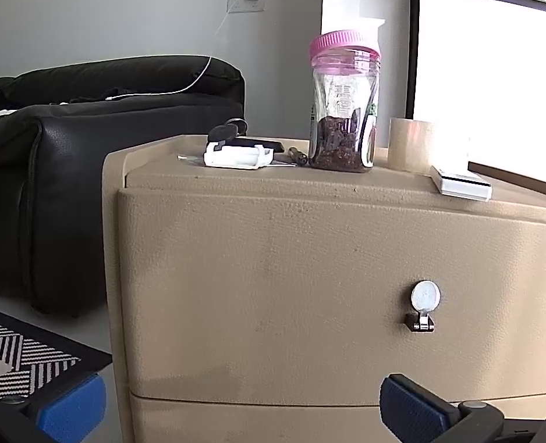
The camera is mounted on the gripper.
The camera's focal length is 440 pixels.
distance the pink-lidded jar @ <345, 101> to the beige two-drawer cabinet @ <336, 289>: 15.8 centimetres
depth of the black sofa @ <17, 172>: 81.8 centimetres
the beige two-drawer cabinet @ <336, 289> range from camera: 28.0 centimetres
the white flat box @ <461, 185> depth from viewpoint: 27.6 centimetres
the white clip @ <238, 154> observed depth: 32.6 centimetres
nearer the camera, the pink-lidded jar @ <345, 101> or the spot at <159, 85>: the pink-lidded jar @ <345, 101>
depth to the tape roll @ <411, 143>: 41.5 centimetres
